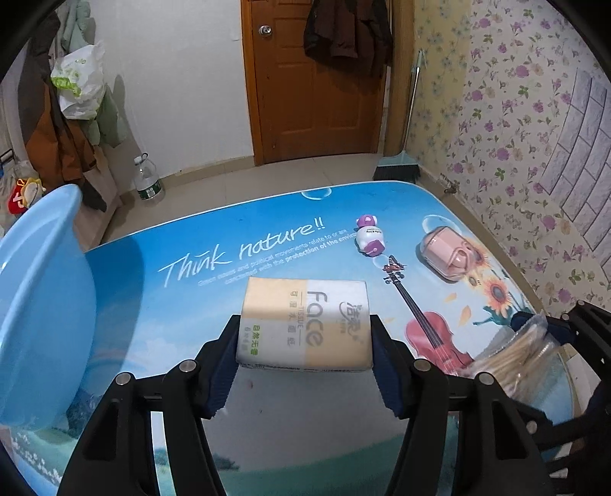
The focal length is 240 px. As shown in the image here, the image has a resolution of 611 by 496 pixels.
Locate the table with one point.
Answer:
[190,305]

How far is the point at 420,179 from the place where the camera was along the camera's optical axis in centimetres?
130.0

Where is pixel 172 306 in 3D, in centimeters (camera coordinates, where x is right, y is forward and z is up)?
(-10.0, 15.6, -3.6)

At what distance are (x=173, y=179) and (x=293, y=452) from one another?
161.0 cm

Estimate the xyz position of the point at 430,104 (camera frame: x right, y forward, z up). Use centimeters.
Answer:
(73.3, 100.3, 90.2)

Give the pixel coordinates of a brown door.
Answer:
(317, 80)

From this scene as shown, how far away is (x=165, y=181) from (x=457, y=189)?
177.4 centimetres

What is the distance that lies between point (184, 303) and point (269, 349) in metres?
0.097

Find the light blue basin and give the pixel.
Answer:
(42, 305)

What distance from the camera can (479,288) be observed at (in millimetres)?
162

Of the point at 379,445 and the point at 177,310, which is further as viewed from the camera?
the point at 177,310

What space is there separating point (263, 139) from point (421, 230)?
137.7cm

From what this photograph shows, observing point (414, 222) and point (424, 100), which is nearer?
point (414, 222)

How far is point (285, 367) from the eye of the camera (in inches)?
3.78

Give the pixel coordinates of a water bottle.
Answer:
(147,177)

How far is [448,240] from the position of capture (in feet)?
0.535

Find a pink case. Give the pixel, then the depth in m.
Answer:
[450, 250], 0.158 m

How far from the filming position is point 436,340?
135 millimetres

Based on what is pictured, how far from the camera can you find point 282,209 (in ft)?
0.769

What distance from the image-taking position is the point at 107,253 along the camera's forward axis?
19.7 centimetres

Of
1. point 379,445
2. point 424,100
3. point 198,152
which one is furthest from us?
point 198,152

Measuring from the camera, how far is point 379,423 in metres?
0.102
